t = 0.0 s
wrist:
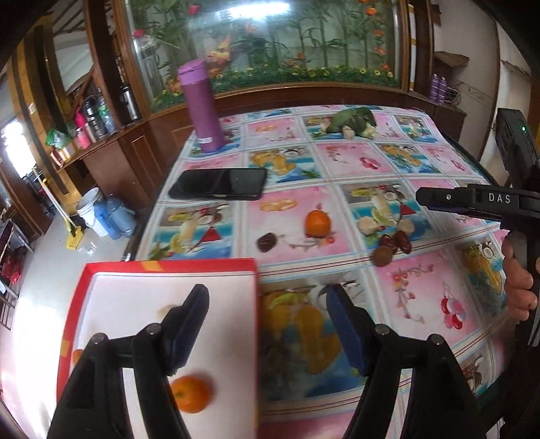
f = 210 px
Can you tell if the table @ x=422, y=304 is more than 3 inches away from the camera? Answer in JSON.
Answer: {"result": true}
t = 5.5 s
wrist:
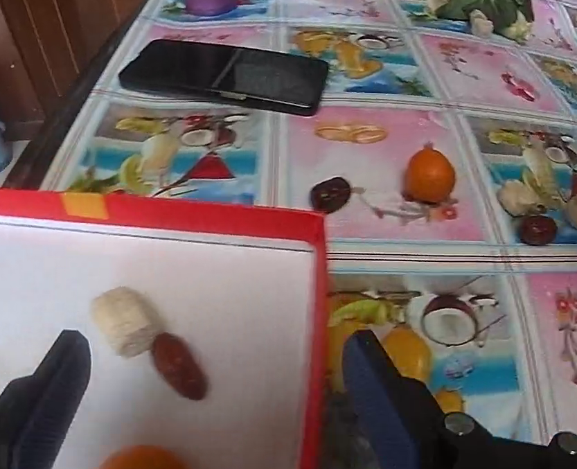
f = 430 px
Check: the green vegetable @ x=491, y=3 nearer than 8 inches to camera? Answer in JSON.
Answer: {"result": false}
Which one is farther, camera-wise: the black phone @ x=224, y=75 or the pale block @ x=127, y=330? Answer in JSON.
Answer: {"result": "black phone"}
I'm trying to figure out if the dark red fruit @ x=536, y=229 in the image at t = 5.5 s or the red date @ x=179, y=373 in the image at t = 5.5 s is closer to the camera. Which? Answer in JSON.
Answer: {"result": "red date"}
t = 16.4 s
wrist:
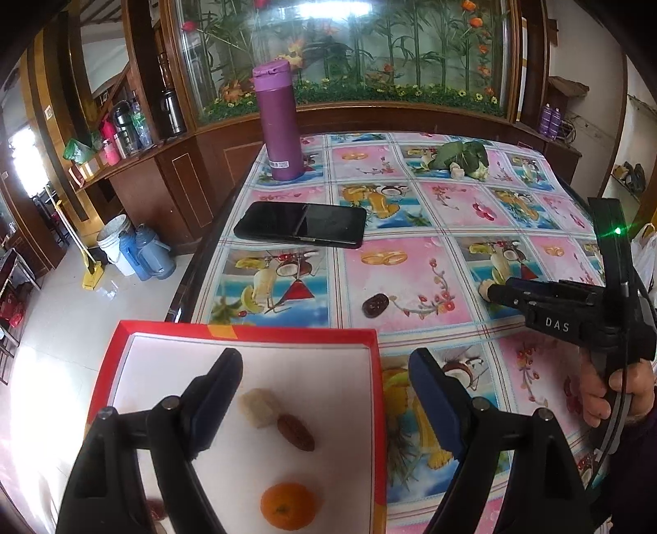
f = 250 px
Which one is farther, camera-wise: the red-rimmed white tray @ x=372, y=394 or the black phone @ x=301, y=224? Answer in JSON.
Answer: {"result": "black phone"}
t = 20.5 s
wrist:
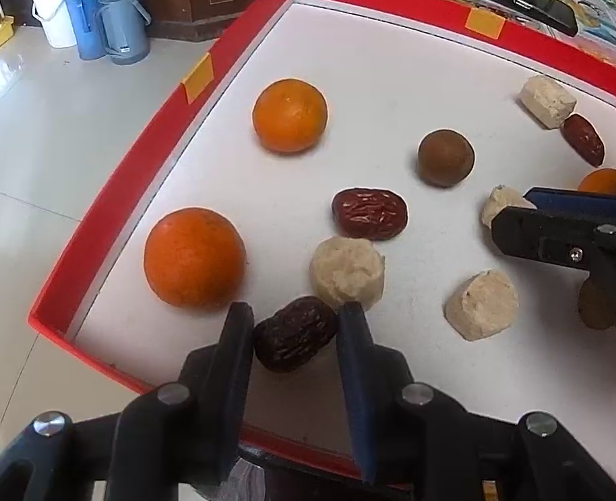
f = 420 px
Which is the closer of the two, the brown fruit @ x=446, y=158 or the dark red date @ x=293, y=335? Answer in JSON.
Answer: {"result": "dark red date"}
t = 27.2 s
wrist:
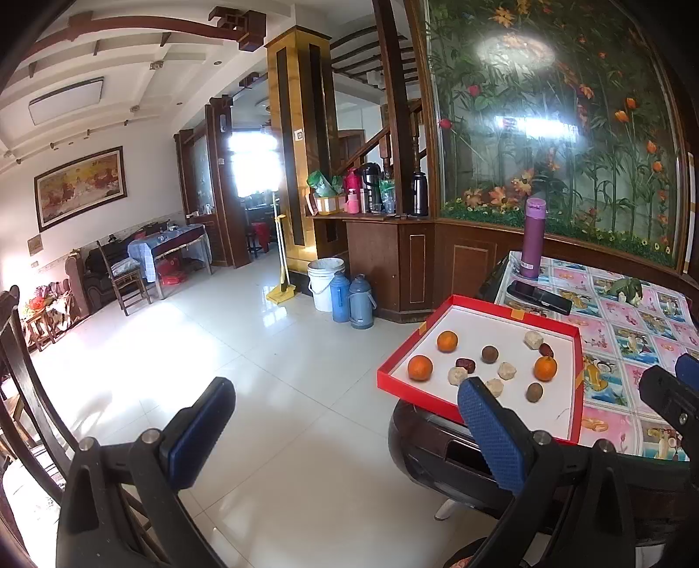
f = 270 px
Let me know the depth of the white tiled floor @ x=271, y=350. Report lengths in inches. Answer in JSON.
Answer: {"result_in": 69}
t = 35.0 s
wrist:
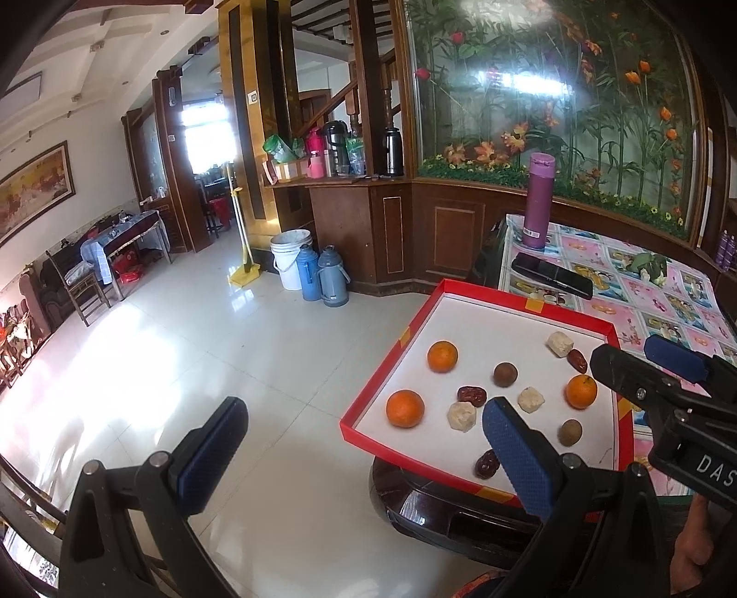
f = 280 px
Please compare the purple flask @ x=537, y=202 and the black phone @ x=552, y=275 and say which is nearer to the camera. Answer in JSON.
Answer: {"result": "black phone"}
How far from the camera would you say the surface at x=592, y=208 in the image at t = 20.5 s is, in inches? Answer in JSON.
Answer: {"result_in": 5}
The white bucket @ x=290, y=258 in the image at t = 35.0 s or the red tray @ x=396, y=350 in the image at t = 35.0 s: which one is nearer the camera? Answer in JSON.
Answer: {"result": "red tray"}
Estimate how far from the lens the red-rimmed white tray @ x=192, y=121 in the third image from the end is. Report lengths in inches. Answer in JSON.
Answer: {"result_in": 7}
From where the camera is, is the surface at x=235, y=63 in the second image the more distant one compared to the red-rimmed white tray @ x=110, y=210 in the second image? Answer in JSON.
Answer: {"result": true}
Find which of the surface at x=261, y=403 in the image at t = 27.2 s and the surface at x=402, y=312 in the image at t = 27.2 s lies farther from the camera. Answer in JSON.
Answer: {"result": "surface at x=402, y=312 in the image at t = 27.2 s"}
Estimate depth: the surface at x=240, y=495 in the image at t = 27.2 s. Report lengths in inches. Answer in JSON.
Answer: {"result_in": 32}
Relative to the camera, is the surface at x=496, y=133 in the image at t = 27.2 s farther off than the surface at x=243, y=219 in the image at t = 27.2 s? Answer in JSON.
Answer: {"result": false}
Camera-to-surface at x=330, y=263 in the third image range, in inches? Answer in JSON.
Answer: {"result_in": 11}
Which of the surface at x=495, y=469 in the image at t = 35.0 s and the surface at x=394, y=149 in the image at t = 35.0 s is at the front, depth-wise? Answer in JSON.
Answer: {"result": "surface at x=495, y=469 in the image at t = 35.0 s"}
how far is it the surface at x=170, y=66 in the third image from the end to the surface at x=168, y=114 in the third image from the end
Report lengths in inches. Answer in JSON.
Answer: {"result_in": 57}
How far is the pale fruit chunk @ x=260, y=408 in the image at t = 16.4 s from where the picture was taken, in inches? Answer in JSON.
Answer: {"result_in": 6}
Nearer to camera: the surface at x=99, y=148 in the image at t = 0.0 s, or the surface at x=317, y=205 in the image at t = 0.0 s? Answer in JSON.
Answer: {"result": "surface at x=317, y=205 in the image at t = 0.0 s"}
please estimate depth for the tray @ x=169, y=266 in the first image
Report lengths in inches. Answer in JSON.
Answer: {"result_in": 8}
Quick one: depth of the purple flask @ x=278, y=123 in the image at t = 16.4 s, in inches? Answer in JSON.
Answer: {"result_in": 14}
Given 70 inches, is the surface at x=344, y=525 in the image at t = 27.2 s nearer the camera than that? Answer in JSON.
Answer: {"result": true}
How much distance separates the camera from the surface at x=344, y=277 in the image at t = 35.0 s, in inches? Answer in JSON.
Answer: {"result_in": 68}
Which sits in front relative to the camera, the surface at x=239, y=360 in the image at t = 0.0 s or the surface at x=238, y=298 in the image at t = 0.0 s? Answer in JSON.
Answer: {"result": "surface at x=239, y=360 in the image at t = 0.0 s"}
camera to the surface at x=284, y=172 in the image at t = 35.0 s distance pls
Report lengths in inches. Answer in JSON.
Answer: {"result_in": 66}
